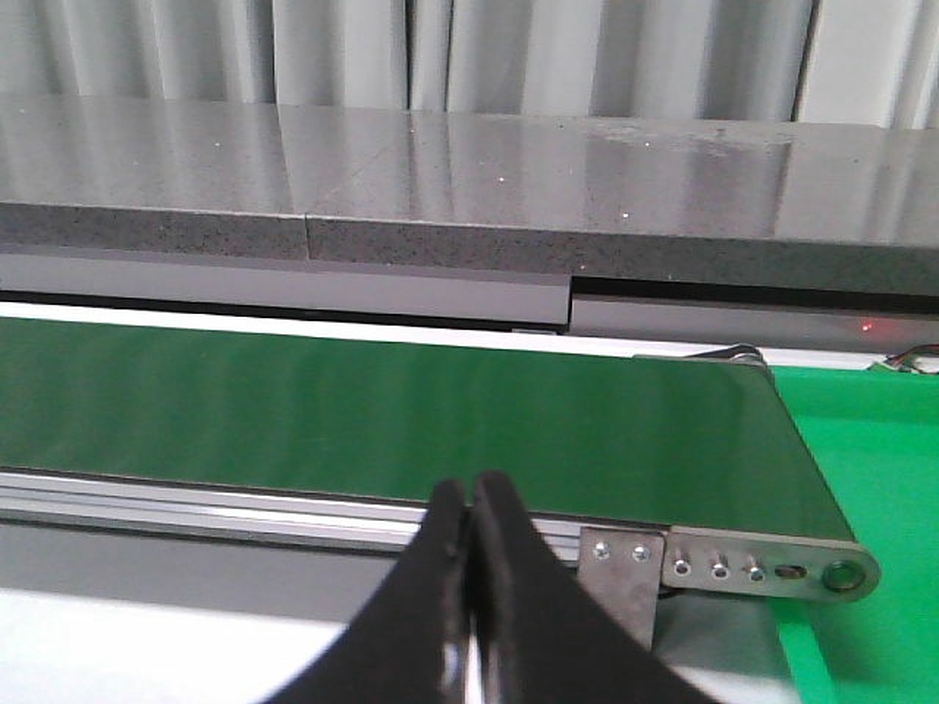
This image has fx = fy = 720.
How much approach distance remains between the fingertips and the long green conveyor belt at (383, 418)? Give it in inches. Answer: Approx. 9.0 inches.
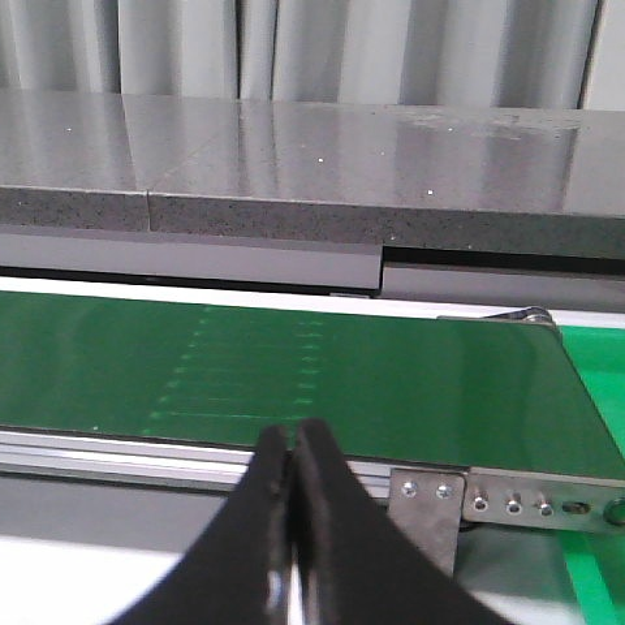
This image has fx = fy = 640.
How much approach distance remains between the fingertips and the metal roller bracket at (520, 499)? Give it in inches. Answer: Approx. 5.7 inches.
